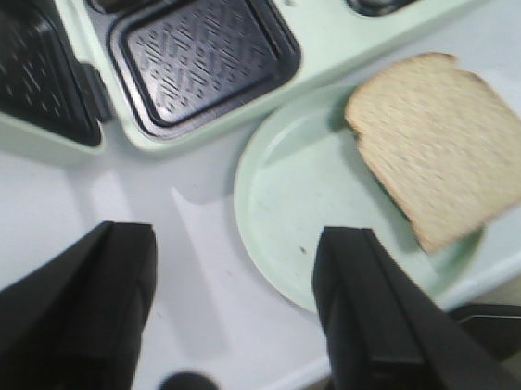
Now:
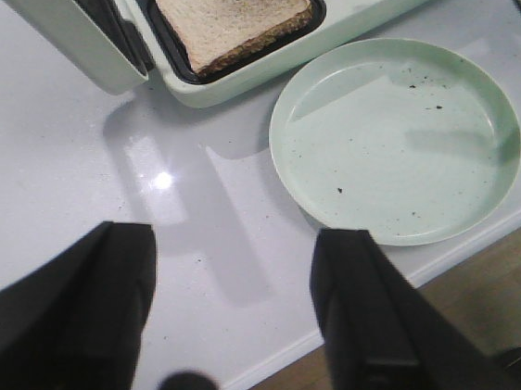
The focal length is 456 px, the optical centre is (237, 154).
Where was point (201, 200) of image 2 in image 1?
[164, 248]
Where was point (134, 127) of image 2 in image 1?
[97, 158]
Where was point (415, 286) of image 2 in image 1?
hidden
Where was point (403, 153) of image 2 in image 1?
[370, 214]
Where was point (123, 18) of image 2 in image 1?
[78, 59]
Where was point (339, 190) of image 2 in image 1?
[303, 250]
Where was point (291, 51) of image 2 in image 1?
[262, 104]
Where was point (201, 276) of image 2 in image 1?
[161, 330]
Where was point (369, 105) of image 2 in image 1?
[341, 155]
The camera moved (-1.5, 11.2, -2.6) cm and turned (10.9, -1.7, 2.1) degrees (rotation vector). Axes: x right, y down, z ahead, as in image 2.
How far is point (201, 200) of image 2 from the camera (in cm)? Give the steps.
Same point in image 1: (164, 248)
Lens distortion: small
With the camera's turn undone = (164, 248) rotated by (-10.9, 1.7, -2.1) degrees = (179, 345)
Parallax in y = 345 - 200 = 145 px
Pixels from centre = 345 - 154 = 191 px
Depth = (focal length × move down - pixels from centre × move ahead) / parallax = (456 × 11.2 - 191 × (-2.6)) / 145 = (5107.2 - (-496.6)) / 145 = 5603.8 / 145 = 38.6 cm
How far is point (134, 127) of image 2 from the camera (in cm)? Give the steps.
Same point in image 1: (97, 158)
Lens distortion: small
With the camera's turn undone = (97, 158) rotated by (-10.9, 1.7, -2.1) degrees = (111, 251)
Parallax in y = 251 - 127 = 124 px
Pixels from centre = 251 - 154 = 97 px
Depth = (focal length × move down - pixels from centre × move ahead) / parallax = (456 × 11.2 - 97 × (-2.6)) / 124 = (5107.2 - (-252.2)) / 124 = 5359.4 / 124 = 43.2 cm
